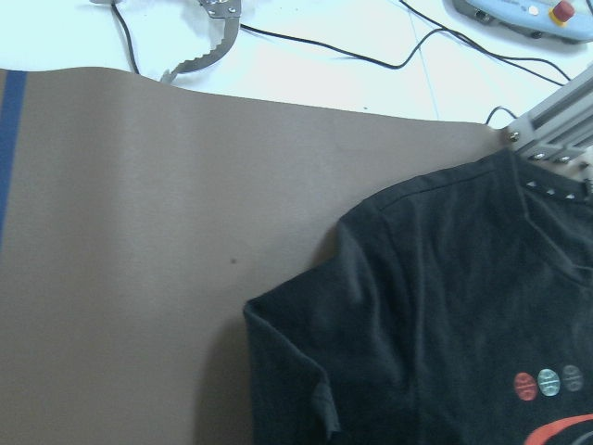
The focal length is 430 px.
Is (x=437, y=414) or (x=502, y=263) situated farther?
(x=502, y=263)

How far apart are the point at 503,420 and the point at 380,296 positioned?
10.9cm

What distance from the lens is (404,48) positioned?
0.547m

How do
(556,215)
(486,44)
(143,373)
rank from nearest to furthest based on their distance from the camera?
(143,373) < (556,215) < (486,44)

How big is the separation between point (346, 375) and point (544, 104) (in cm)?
26.9

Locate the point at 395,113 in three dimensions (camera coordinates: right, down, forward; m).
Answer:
(0.113, -0.129, 0.498)

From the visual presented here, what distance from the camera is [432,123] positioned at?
35.4 centimetres

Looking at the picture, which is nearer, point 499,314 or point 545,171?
point 499,314

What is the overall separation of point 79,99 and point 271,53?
0.849 ft

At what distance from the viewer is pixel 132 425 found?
20.3cm

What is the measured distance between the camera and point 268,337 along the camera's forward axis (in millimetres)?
234

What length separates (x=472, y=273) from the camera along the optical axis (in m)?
0.308

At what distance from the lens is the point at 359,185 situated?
1.000 ft

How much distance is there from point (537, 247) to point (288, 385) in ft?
0.750

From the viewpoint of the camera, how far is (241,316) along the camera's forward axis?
24.0 cm

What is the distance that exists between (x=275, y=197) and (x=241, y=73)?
21.7cm

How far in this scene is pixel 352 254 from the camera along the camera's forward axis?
0.280 metres

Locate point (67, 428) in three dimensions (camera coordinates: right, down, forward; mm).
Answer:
(-104, 92, 193)

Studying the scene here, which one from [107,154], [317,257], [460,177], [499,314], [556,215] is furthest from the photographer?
[556,215]

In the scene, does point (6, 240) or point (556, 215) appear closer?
point (6, 240)

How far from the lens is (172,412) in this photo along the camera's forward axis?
21.1 cm

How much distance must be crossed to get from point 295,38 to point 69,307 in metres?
0.388

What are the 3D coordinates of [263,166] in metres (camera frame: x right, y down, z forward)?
(-0.022, -0.038, 0.281)
